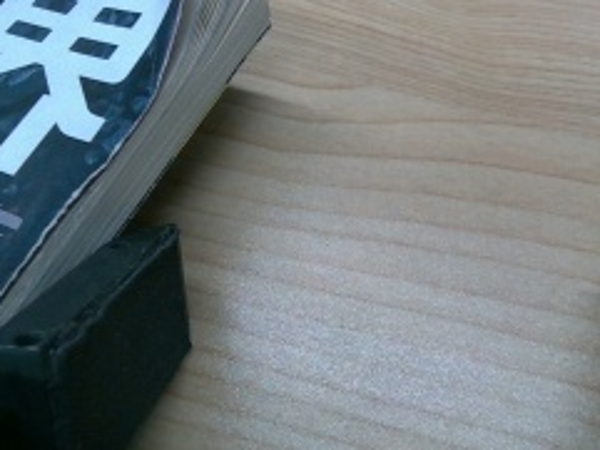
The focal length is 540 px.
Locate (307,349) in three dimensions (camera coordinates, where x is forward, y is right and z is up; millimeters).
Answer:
(101, 2, -23)

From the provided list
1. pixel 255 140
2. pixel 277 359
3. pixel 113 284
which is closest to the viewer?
pixel 113 284

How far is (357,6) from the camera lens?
5.50 inches

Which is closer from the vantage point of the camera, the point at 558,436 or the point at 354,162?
the point at 558,436

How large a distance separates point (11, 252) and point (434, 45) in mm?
101

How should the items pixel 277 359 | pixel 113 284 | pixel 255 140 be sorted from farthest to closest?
pixel 255 140 > pixel 277 359 > pixel 113 284

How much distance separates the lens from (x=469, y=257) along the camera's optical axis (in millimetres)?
105

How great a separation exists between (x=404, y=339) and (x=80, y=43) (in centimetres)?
7.8

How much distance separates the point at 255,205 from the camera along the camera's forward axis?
0.116 meters

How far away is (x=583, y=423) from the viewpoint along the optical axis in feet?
0.290

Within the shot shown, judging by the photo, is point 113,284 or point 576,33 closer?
point 113,284

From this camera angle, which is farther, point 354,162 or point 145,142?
point 354,162

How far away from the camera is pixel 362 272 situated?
10.6cm

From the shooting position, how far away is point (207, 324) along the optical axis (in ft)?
0.345

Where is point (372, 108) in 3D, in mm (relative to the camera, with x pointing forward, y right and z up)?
(124, 17, 27)

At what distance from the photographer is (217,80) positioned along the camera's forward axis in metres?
0.102

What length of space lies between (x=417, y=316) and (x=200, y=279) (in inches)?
1.69

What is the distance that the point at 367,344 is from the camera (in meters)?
0.100

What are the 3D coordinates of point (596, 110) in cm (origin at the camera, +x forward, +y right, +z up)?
(11.7, 6.8, 2.7)

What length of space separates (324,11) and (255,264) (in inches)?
2.84

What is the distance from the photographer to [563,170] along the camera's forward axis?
111 mm

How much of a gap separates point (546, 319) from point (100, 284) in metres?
0.076
